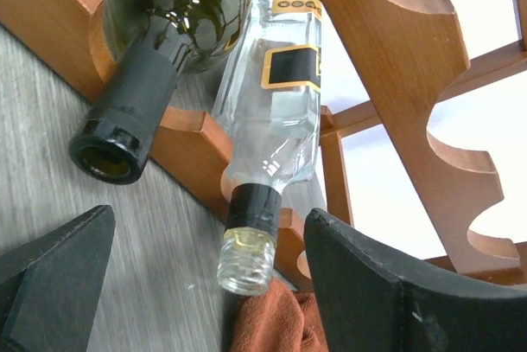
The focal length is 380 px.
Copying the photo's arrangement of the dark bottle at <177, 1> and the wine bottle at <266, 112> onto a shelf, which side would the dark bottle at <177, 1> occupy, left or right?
left
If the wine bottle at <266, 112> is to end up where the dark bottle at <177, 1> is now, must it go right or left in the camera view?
left
